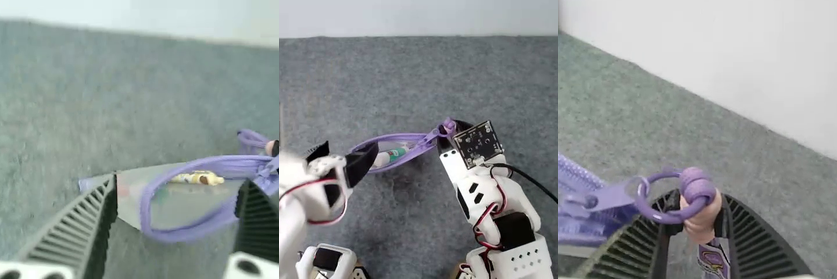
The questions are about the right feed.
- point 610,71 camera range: 509 millimeters
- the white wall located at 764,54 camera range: 426 millimeters
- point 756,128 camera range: 477 millimeters
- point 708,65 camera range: 477 millimeters
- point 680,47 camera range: 484 millimeters
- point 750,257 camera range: 83 millimeters
